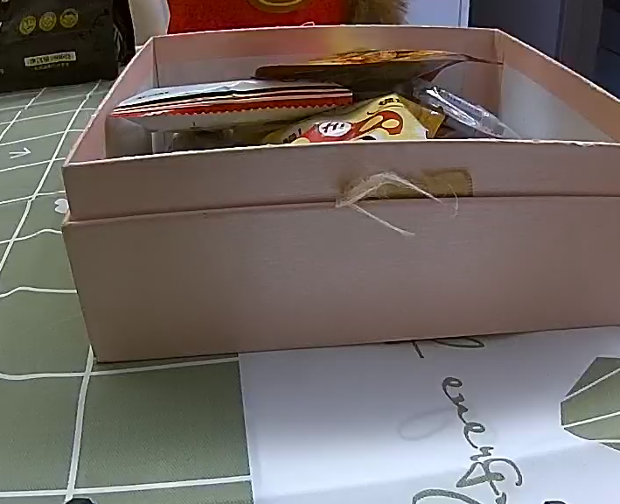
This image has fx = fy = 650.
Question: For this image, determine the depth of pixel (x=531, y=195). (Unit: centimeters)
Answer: Roughly 18.8 centimetres from the viewpoint.

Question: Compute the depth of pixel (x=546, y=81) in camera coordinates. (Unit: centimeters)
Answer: Its depth is about 29.6 centimetres.

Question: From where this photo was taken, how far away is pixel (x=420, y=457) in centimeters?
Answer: Its depth is about 16.8 centimetres.

